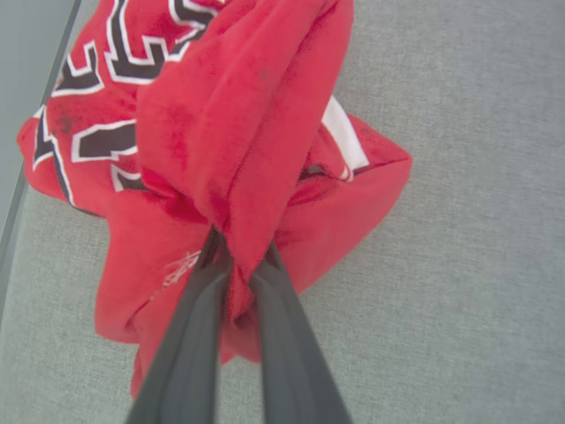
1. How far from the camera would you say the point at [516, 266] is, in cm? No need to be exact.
18cm.
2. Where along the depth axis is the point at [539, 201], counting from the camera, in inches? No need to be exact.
7in.
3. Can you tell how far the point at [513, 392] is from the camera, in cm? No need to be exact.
17cm.
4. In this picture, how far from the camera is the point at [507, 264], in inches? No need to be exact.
7in.
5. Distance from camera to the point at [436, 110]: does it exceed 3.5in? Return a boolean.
True
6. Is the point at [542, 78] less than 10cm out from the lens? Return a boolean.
False
